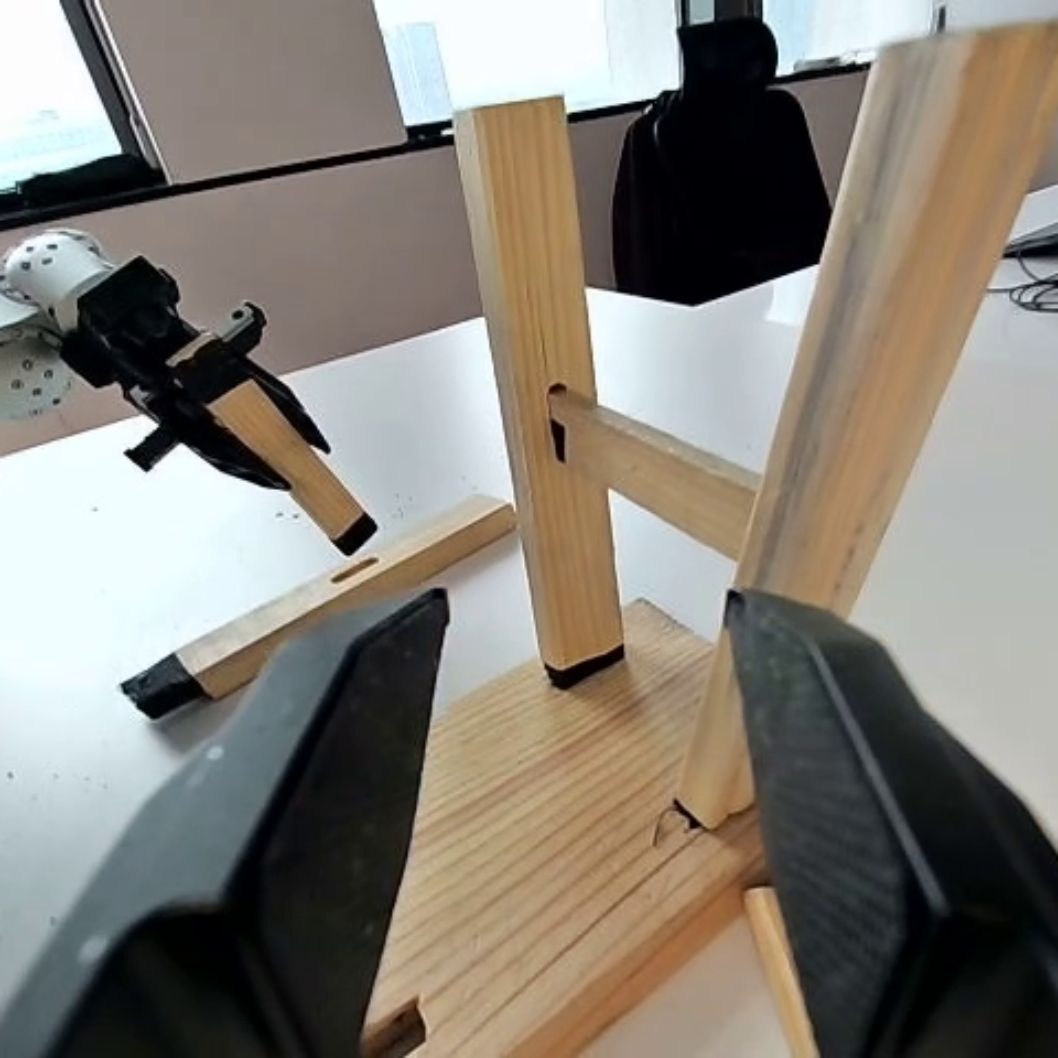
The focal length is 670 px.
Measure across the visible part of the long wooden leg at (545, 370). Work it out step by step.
Actual size ~ 19.8 cm
Endpoints: (506, 104), (590, 671)
Size in pixels = sqrt((590 - 506)**2 + (671 - 104)**2) = 573 px
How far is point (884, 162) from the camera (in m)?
0.109
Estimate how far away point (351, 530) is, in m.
0.334
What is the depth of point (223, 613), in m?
0.406
